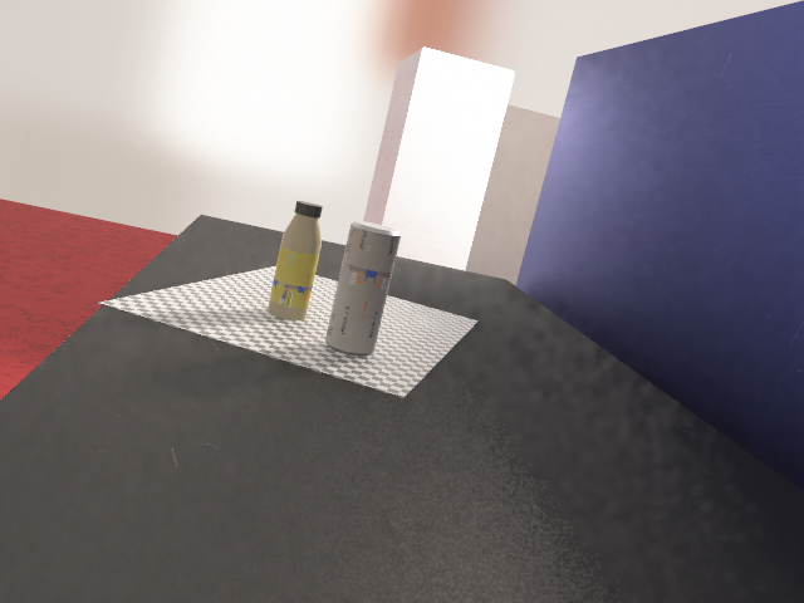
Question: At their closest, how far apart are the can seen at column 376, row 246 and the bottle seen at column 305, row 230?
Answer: 71 mm

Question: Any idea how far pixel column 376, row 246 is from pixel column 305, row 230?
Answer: 127 mm

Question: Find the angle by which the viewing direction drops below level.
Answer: 11 degrees

